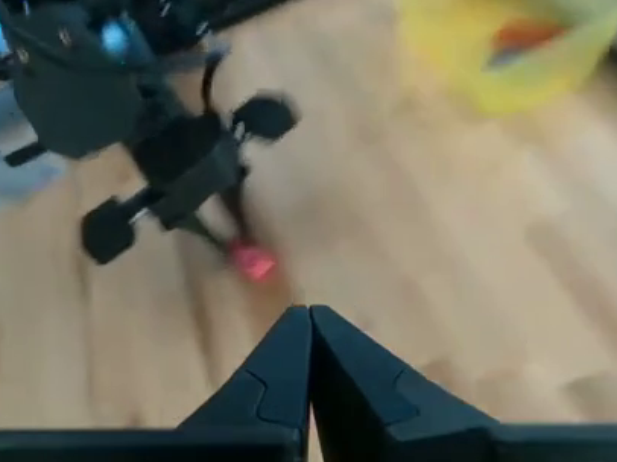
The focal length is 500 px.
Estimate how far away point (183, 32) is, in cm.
59.7
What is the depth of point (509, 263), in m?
0.361
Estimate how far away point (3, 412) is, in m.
0.411
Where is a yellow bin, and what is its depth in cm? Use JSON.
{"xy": [458, 2], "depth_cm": 51.9}
